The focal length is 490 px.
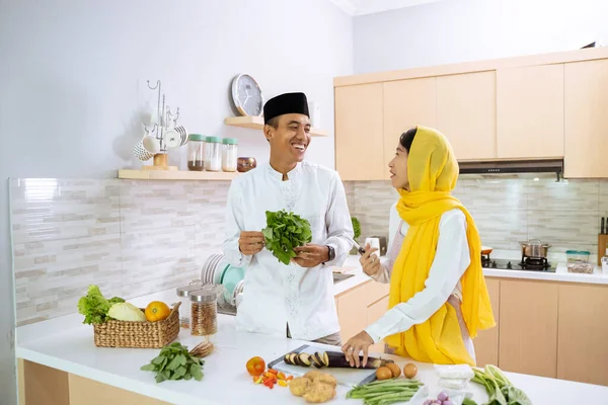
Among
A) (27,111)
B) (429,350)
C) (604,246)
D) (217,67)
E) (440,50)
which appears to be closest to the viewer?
(429,350)

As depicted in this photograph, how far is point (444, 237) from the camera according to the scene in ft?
5.46

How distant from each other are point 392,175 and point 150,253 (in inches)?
52.6

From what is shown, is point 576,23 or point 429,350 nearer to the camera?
point 429,350

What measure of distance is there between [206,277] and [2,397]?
3.56 feet

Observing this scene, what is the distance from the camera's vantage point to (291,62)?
368cm

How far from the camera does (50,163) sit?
2.07m

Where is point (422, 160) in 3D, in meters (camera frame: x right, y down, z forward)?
(0.42, -0.15, 1.74)

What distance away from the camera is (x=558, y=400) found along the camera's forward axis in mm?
1363

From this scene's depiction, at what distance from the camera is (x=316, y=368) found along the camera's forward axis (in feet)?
5.30

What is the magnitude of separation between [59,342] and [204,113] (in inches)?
56.6

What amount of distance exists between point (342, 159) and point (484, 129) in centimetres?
122

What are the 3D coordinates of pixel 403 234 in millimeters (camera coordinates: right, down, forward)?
(396, 127, 1956)

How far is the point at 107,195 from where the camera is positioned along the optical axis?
7.49 feet

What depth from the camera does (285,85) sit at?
3.59 meters

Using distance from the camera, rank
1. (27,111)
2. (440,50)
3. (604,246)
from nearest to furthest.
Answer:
(27,111), (604,246), (440,50)

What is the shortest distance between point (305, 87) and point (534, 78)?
1702 millimetres

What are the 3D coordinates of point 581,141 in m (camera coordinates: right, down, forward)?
(1.98, -0.44, 3.52)

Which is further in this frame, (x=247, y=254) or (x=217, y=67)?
(x=217, y=67)

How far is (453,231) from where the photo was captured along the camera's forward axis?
166 cm

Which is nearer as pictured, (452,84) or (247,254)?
(247,254)

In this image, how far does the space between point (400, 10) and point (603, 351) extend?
10.4 feet

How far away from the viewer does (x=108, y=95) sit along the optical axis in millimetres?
2295
